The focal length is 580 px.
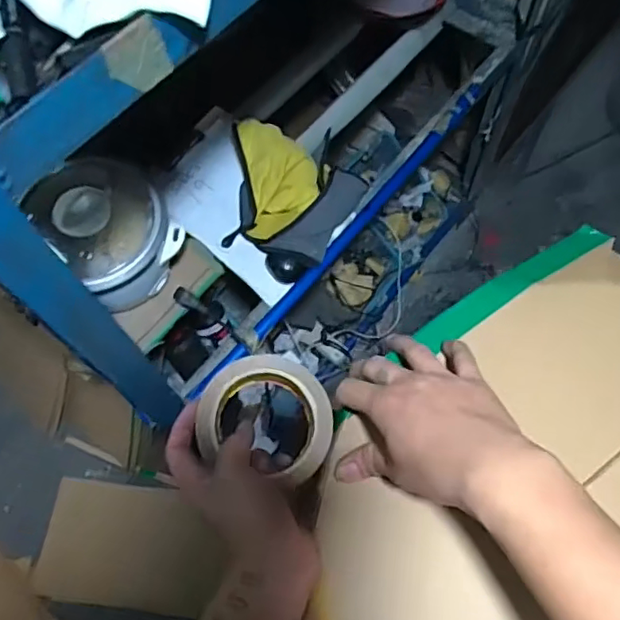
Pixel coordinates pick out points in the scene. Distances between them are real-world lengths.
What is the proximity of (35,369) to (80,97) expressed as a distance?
1.350 m

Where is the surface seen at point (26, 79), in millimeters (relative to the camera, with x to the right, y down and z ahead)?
(-185, -151, 378)

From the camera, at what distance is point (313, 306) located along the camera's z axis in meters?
1.511

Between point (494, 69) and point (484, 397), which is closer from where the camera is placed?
point (484, 397)

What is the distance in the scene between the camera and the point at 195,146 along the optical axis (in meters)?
1.042

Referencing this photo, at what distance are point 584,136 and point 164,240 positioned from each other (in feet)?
5.891

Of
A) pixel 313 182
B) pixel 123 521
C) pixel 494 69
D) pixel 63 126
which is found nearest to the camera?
pixel 63 126

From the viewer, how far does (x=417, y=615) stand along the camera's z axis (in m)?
0.399

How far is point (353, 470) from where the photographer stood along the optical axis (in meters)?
0.424

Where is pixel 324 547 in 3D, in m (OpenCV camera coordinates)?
(0.011, 0.176, 0.429)

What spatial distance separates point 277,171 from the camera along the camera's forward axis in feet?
3.066

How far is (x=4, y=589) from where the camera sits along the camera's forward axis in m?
1.434

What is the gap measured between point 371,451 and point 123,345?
32.0 cm

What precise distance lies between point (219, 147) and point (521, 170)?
45.13 inches

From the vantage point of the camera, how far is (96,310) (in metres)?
0.538

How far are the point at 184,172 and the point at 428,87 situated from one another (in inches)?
45.93

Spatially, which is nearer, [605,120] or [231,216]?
[231,216]

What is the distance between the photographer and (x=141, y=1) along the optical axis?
378 mm

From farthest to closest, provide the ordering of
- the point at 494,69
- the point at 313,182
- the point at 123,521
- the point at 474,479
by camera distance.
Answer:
1. the point at 123,521
2. the point at 494,69
3. the point at 313,182
4. the point at 474,479

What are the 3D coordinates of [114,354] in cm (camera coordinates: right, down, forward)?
(-20.1, 4.6, 59.6)

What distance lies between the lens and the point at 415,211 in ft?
5.465

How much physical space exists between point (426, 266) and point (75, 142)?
4.831ft

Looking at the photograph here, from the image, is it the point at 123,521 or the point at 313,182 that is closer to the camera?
the point at 313,182
